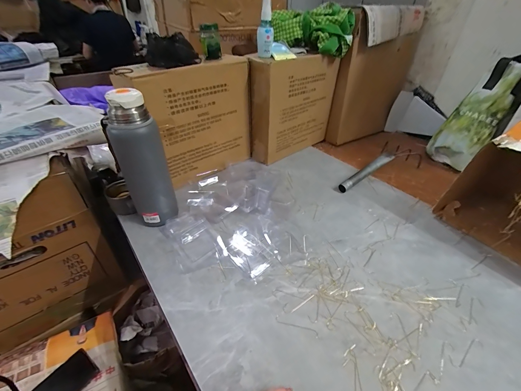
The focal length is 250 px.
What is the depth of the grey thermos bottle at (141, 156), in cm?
46.3
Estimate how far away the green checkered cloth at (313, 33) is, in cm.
66.7
